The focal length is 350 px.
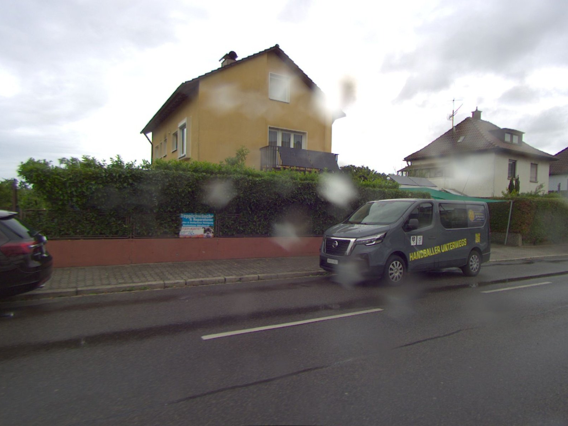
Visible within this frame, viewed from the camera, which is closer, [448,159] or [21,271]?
[21,271]

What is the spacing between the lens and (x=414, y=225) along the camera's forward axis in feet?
25.5

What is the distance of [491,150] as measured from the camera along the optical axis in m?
27.5

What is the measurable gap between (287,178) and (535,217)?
1573 centimetres

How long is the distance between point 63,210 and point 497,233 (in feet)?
65.9

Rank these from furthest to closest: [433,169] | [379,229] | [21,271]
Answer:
[433,169] → [379,229] → [21,271]

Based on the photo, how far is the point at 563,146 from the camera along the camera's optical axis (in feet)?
144

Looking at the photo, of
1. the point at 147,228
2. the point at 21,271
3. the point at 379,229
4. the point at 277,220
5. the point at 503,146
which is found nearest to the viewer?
the point at 21,271

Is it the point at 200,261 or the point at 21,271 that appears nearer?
the point at 21,271

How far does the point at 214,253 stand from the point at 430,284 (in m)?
5.61

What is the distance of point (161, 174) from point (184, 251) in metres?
2.03

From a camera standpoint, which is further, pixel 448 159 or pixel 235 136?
pixel 448 159

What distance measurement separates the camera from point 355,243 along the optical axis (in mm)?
7457

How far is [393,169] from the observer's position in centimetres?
2783

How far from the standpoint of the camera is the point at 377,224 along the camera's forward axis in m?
7.71

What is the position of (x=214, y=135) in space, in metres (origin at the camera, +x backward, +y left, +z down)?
(-16.63, 3.30, -3.52)

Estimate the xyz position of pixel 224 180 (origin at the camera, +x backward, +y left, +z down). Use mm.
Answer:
(-9656, 1655, -862)

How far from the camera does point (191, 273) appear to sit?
7.86m

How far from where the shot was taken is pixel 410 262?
7.96 meters

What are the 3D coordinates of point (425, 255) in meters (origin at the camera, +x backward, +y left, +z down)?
(-8.28, -3.36, 0.96)

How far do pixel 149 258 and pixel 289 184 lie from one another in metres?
4.48

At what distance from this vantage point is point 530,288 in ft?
24.8

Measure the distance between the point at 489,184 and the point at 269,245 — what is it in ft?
78.5
